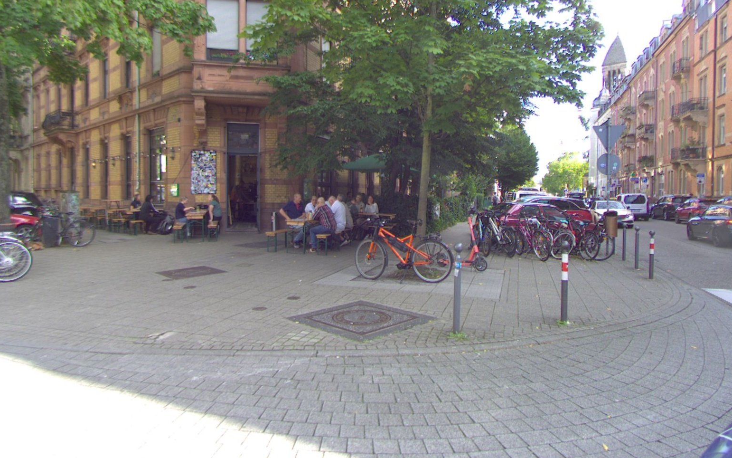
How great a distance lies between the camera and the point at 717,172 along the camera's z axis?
1331 inches

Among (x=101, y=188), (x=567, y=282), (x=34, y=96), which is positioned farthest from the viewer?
(x=34, y=96)

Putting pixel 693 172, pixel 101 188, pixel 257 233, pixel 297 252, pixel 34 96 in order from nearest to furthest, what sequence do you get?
pixel 297 252 → pixel 257 233 → pixel 101 188 → pixel 34 96 → pixel 693 172

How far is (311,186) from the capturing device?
16631mm

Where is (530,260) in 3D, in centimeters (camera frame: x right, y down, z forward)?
(375, 69, 1095)

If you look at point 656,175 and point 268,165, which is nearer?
point 268,165

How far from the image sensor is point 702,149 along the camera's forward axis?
120 feet

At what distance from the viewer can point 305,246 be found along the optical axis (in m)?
12.1

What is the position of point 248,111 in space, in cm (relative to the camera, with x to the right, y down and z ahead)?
(-398, -381, 1561)

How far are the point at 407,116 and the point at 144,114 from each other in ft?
32.9

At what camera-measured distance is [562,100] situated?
809 centimetres

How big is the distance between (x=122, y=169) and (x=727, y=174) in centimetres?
3789

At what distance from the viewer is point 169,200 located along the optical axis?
16194 mm

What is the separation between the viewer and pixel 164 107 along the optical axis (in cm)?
1617

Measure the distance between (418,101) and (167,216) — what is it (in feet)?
35.5

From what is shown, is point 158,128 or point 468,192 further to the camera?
point 468,192

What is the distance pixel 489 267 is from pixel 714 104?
3449 centimetres

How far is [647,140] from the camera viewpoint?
2147 inches

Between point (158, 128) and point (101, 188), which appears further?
point (101, 188)

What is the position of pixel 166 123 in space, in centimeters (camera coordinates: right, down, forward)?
(-697, -354, 1613)

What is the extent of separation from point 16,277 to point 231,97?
27.6 feet

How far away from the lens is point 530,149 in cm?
6997

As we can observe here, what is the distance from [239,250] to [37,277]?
168 inches
